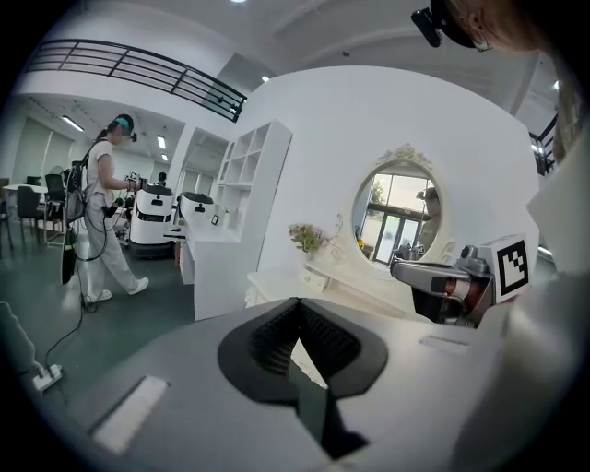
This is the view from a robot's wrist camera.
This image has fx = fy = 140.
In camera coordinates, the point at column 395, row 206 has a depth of 63.3 cm.
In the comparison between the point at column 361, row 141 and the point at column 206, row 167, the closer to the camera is the point at column 361, row 141.
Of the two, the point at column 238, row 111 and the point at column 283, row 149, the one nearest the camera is the point at column 283, row 149.
